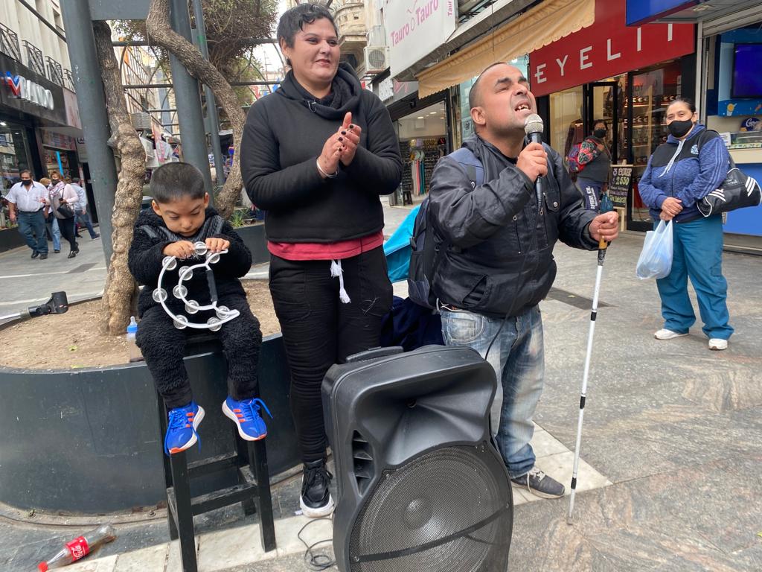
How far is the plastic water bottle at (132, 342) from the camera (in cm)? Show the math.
Edges: (130, 316), (137, 361)
Actual size ≈ 21.2 cm
Size in the image = √((137 - 130)² + (361 - 316)²) = 46 px
Focal length ≈ 560 px
Depth = focal length × actual size / size in the image = 560 × 21.2 / 46 = 258.1 cm
